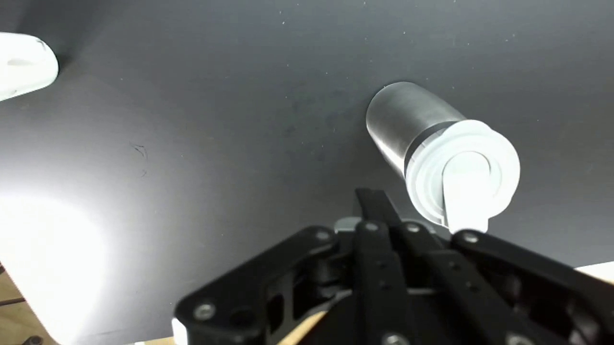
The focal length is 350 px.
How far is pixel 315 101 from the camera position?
500 millimetres

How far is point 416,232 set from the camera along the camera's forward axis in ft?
0.413

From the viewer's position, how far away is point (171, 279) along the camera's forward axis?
0.618 m

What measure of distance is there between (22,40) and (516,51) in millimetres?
639

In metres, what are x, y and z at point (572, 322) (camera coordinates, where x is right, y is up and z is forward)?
(0.071, -0.040, 0.095)

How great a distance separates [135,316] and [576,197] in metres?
0.778

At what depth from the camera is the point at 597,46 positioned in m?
0.469

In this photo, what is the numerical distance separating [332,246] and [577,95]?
0.542 meters

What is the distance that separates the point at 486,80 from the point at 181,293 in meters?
0.602

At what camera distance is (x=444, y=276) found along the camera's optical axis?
0.307ft

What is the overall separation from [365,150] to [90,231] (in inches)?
18.45

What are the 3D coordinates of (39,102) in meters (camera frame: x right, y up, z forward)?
(-0.387, 0.103, 0.504)

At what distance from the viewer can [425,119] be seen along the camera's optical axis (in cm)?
32.7

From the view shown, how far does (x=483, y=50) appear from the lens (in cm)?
47.2

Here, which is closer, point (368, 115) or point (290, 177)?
point (368, 115)

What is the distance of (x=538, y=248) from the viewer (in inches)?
23.12

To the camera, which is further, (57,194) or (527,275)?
(57,194)

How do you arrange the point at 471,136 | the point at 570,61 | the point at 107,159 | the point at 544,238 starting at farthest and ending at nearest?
the point at 544,238
the point at 107,159
the point at 570,61
the point at 471,136

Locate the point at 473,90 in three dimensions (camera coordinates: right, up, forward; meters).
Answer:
(0.229, 0.117, 0.492)

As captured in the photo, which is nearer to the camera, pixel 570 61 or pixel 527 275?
pixel 527 275

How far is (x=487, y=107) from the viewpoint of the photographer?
500mm

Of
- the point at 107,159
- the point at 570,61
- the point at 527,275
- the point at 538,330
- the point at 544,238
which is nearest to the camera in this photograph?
the point at 538,330

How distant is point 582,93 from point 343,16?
1.153 ft
